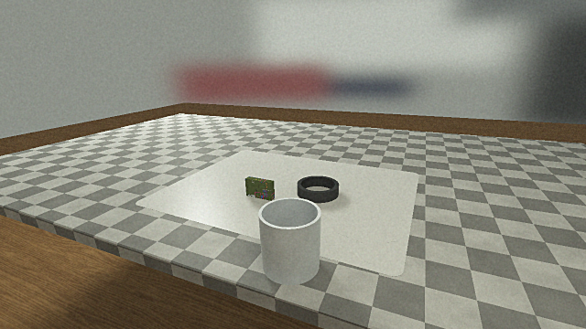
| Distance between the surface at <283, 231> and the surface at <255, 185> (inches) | 10.9 |
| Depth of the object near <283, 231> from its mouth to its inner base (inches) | 3.4 |
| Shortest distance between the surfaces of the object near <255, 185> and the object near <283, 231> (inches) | 6.5 |
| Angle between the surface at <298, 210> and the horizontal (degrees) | 90 |
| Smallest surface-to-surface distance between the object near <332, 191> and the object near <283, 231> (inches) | 6.2 |
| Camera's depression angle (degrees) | 20 |
